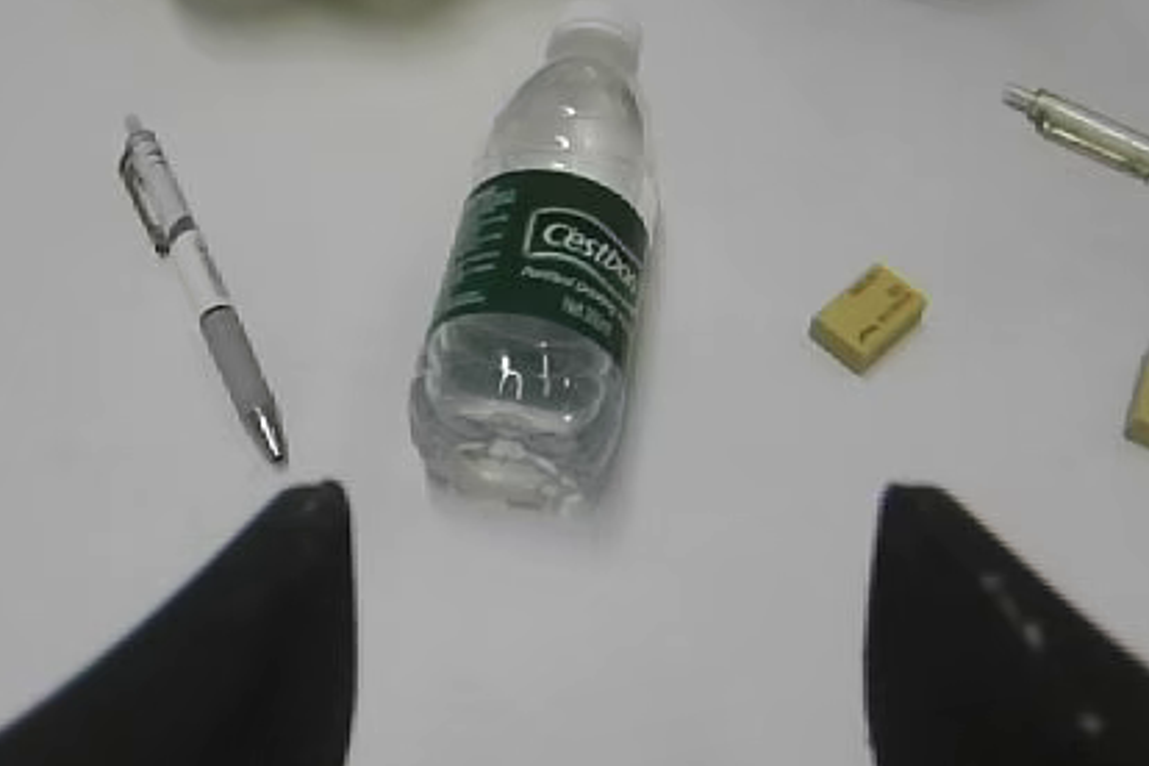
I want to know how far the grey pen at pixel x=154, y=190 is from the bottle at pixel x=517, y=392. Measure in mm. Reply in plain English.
The grey pen at pixel x=154, y=190 and the bottle at pixel x=517, y=392 sit about 167 mm from each other.
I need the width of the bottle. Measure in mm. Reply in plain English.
The bottle measures 54 mm across.
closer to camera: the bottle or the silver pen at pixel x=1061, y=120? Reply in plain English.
Depth-wise, of the bottle and the silver pen at pixel x=1061, y=120, the nearer is the bottle.
